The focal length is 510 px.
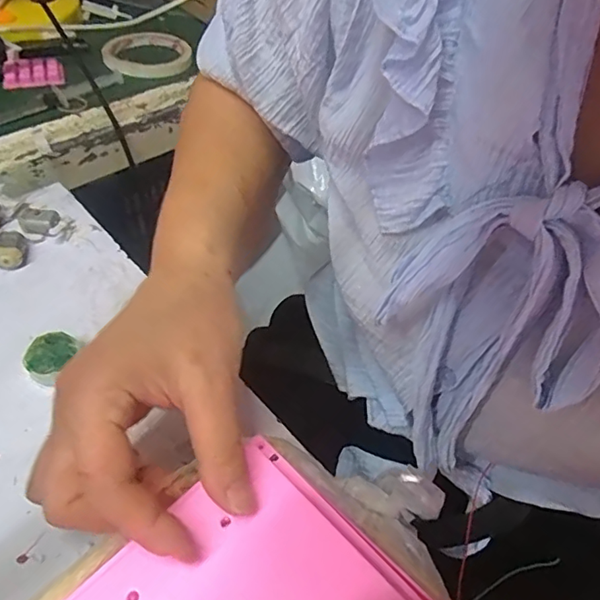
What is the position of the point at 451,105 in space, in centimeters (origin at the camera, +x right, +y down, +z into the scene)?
(6.3, -8.1, 21.5)

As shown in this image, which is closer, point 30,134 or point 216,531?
point 216,531

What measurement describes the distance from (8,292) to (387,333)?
281mm

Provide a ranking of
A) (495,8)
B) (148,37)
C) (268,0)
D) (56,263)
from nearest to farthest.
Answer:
1. (495,8)
2. (268,0)
3. (56,263)
4. (148,37)

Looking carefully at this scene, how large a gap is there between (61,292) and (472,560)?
348 mm

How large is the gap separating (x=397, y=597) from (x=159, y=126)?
47.7 cm

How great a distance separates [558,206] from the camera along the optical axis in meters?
0.185

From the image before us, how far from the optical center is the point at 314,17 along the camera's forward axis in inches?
9.55

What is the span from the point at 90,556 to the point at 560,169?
0.255 metres

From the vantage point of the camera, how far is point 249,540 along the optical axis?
8.60 inches

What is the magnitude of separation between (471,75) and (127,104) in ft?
1.386

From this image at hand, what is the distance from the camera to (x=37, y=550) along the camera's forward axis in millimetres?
269

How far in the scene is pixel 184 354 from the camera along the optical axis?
21.6 cm

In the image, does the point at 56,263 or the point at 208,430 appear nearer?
the point at 208,430

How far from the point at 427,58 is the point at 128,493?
0.203 m

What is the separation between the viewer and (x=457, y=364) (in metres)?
0.257

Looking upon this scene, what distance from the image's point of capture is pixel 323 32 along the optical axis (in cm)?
24.7

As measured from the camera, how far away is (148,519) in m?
0.197

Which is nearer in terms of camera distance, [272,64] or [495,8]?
[495,8]

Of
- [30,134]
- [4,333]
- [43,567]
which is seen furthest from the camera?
[30,134]

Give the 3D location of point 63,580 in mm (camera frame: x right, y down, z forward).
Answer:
(-103, 123, 226)

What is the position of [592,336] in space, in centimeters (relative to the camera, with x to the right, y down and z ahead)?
(12.2, 1.5, 20.8)

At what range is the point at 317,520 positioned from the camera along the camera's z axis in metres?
0.228
